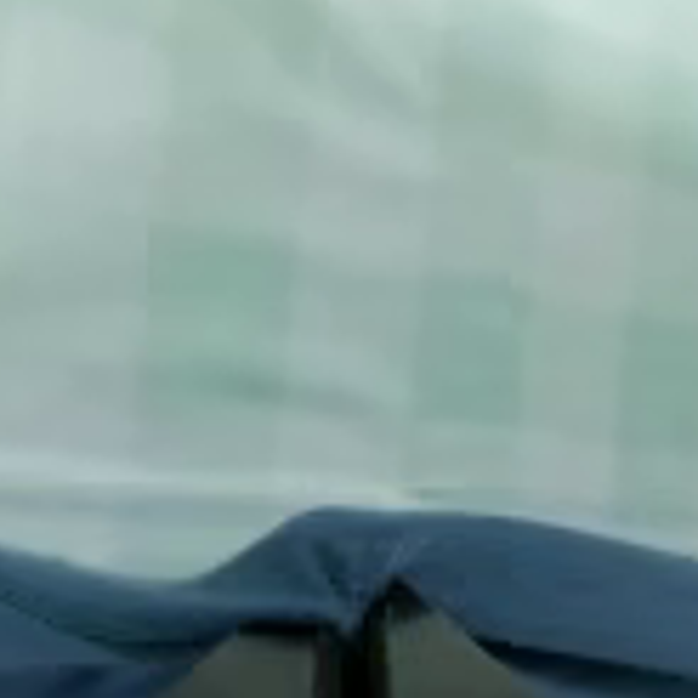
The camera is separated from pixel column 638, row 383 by 40.7 centimetres.
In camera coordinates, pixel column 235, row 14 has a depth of 33.5 centimetres.
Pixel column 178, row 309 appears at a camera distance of 32.5 centimetres.
